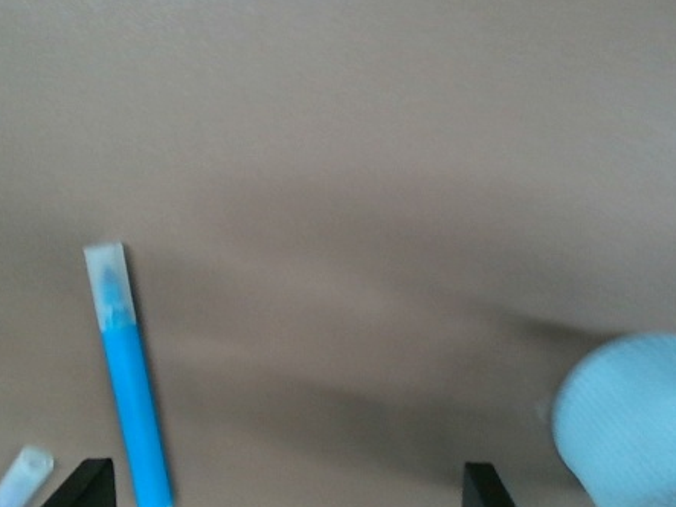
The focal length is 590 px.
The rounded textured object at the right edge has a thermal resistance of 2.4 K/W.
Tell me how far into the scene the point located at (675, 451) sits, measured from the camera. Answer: Around 190mm.
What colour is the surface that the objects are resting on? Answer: Greyish brown
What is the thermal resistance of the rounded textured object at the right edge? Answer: 2.4 K/W
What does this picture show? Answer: A blue pen-like object with a translucent end lies on a plain greyish-brown surface, with a rounded light blue textured object at the right edge, a pale translucent tip at the lower left and two black gripper tips at the bottom.
